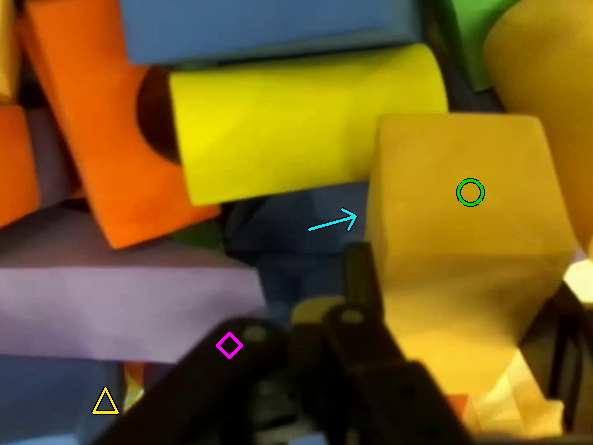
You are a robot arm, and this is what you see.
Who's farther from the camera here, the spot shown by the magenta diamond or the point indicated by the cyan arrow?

point indicated by the cyan arrow

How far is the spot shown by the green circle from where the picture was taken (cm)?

13.3

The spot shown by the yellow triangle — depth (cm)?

21.5

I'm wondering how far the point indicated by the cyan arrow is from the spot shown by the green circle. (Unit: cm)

7.1

